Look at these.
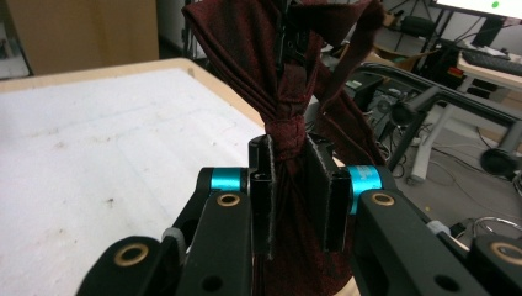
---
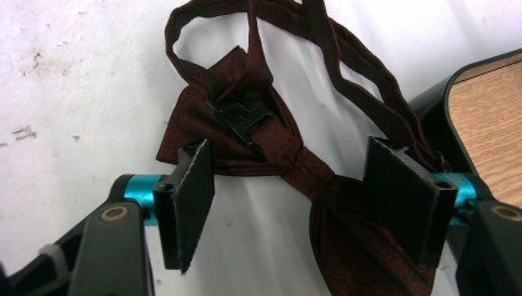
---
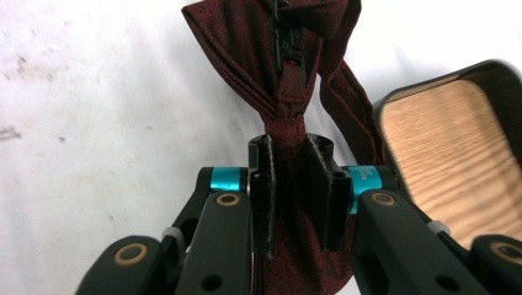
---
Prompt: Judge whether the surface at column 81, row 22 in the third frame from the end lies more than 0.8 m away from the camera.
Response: yep

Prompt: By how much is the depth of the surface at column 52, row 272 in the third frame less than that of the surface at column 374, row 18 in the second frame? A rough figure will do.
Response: 0.02 m

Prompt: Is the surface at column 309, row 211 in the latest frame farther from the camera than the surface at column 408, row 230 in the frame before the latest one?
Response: yep

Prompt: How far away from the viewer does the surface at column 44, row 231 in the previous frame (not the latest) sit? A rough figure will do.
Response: 0.11 m

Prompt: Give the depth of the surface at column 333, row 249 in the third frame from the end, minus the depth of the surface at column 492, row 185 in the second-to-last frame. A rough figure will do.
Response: -0.03 m

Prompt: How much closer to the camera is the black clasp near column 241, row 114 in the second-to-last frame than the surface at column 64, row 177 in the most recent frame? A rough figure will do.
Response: 0.02 m

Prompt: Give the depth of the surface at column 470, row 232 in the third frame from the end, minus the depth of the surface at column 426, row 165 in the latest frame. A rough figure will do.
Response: 1.04 m

